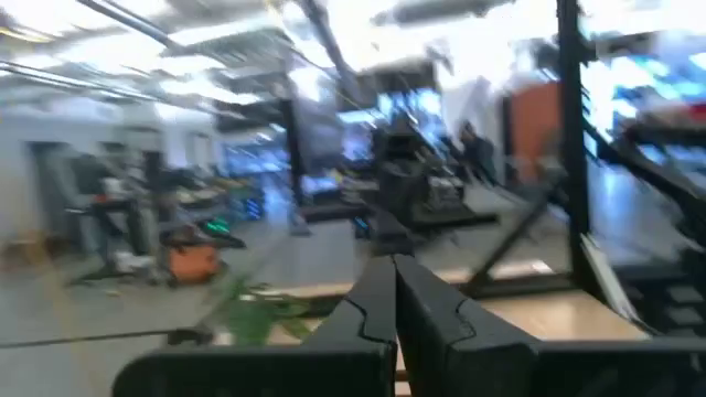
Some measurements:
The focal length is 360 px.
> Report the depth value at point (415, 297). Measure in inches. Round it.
3in
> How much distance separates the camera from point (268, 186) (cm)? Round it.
406cm
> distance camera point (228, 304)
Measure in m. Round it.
0.56m
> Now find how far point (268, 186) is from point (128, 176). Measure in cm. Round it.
149cm
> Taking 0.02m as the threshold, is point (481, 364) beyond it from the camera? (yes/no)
yes
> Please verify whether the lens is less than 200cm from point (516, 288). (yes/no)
yes
